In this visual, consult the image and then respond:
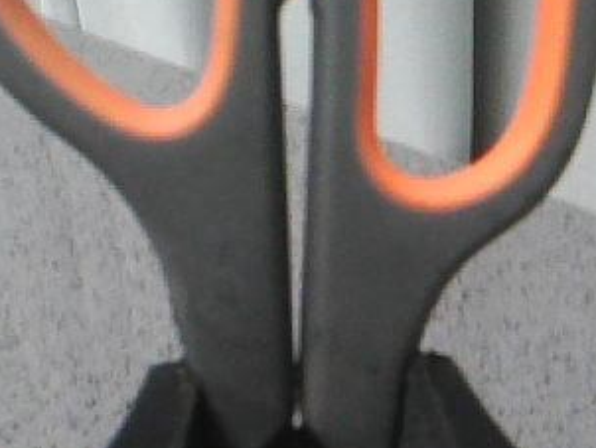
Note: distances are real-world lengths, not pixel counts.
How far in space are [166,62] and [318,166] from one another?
1.519ft

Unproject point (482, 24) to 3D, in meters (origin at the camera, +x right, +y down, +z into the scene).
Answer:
(0.081, -0.088, 0.421)

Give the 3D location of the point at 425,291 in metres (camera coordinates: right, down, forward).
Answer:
(0.013, 0.007, 0.099)

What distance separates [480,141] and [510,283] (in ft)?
0.357

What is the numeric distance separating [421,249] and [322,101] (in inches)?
0.71

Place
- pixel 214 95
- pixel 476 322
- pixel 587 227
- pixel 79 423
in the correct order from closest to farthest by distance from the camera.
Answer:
pixel 214 95
pixel 79 423
pixel 476 322
pixel 587 227

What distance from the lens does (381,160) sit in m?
0.097

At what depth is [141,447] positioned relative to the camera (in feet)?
0.305

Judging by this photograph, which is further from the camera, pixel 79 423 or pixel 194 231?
pixel 79 423

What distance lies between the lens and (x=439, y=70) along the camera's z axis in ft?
1.404

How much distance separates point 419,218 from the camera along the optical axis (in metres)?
0.097

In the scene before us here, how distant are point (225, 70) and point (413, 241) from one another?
0.026 meters

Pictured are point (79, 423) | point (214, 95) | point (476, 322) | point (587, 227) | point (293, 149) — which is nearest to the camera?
point (214, 95)

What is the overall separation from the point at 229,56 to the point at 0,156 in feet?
1.297

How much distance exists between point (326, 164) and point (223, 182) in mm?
10

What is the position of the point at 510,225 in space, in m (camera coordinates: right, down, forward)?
(0.022, 0.000, 0.098)

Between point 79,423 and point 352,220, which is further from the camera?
point 79,423

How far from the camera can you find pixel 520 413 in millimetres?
306

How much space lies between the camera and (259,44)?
91 millimetres

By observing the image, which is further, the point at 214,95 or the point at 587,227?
the point at 587,227

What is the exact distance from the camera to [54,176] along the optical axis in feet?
1.457

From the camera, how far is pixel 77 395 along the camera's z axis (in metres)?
0.323

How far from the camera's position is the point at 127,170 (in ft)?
0.308
